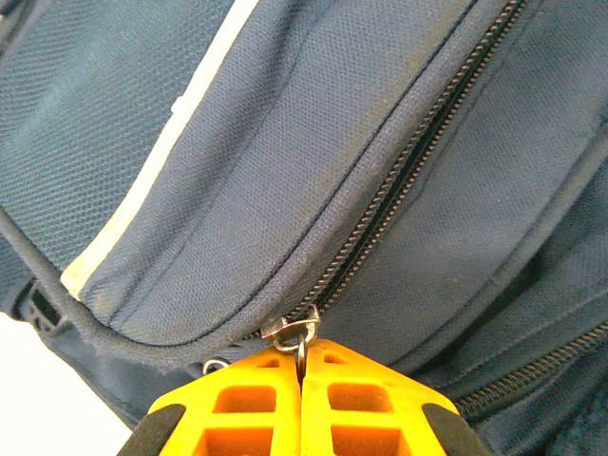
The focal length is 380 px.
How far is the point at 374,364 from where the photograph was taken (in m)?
0.078

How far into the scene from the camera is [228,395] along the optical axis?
7.1 centimetres

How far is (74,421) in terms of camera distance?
206 millimetres

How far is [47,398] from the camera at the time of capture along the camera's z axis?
21.7 cm

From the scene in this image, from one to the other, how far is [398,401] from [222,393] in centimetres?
3.2

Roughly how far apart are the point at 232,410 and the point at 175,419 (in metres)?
0.016

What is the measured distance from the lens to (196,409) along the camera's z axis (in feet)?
0.203

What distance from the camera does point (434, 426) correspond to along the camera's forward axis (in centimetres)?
5.7

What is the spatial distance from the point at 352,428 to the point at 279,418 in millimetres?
12

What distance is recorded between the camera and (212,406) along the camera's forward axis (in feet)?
0.211

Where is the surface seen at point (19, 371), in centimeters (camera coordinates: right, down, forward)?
(-17.5, 9.0, 22.9)

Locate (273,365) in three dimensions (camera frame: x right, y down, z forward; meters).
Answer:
(-0.006, 0.030, 0.080)

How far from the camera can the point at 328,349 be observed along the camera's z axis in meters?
0.085

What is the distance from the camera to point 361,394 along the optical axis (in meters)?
0.072

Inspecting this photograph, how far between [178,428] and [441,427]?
40 millimetres

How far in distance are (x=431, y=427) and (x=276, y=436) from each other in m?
0.024

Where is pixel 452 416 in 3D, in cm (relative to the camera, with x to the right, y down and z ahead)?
(2.4, 3.1, 6.0)
